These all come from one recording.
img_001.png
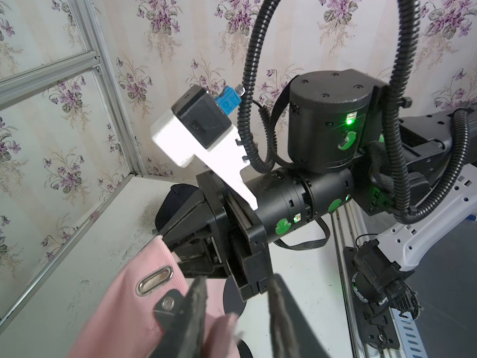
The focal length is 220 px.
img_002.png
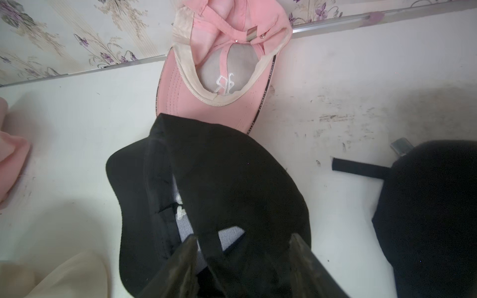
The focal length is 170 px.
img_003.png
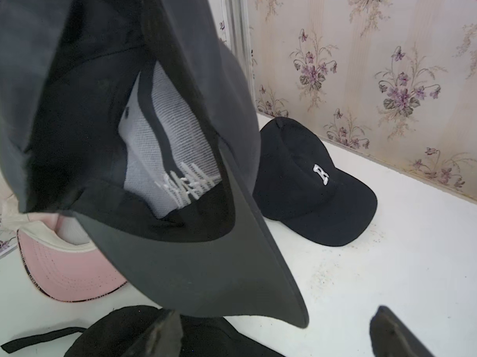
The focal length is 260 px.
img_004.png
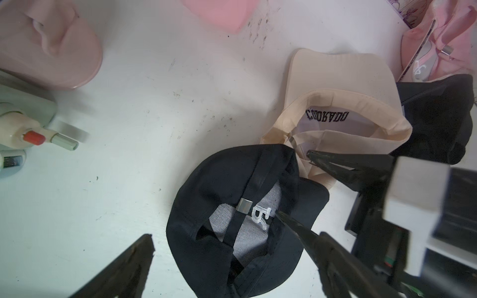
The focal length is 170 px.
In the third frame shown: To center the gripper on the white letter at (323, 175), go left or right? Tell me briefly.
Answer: Confirmed: right.
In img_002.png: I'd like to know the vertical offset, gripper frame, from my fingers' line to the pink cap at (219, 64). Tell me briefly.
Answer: That's 7.9 cm up, gripper frame.
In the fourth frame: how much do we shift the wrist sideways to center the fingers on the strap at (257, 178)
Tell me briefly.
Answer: Close to 2.6 cm right.
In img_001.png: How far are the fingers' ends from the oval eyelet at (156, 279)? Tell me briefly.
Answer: About 8.3 cm straight-line.
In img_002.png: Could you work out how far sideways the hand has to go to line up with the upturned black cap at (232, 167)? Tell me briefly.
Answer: Something like 0.7 cm left.
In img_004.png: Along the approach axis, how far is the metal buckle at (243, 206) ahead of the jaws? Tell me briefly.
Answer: Approx. 9.5 cm.
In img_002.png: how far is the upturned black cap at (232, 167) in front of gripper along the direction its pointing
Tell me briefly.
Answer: Around 5.4 cm to go.
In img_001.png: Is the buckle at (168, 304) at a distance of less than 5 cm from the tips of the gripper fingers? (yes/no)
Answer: No.
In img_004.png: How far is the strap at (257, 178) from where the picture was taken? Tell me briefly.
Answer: It's about 19.9 cm away.
